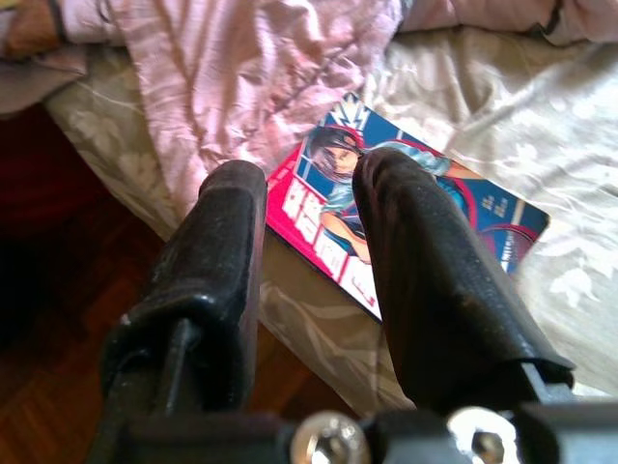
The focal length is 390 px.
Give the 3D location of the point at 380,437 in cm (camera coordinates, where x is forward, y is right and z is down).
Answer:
(5.4, 1.0, 2.9)

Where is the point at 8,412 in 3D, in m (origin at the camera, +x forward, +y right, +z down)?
(0.782, -0.610, 0.375)

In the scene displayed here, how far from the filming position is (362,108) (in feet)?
1.21

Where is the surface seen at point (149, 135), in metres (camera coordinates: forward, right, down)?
(0.406, -0.168, -0.095)

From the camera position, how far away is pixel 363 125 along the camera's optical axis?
1.195ft

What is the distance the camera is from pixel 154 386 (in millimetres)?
67

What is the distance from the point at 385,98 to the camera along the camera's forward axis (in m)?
0.39

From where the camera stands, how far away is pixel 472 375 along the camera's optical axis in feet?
0.25

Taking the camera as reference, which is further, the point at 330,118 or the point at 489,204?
the point at 330,118

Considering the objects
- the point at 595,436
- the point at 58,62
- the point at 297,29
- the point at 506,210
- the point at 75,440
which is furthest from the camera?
the point at 75,440

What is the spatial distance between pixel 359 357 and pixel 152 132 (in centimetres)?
29.2

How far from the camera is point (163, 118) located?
38.9 centimetres

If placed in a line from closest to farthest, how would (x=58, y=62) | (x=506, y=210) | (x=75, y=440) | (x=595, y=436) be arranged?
(x=595, y=436) < (x=506, y=210) < (x=58, y=62) < (x=75, y=440)

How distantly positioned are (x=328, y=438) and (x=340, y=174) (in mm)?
307

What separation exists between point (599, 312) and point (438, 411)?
11.36 inches

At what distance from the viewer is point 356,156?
1.163ft

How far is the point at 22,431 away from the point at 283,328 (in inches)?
29.24

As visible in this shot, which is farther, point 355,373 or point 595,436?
point 355,373

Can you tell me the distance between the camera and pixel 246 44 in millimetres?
374

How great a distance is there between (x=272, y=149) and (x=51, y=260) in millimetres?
737

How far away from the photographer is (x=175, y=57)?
40.2 centimetres

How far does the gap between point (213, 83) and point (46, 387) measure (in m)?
0.76
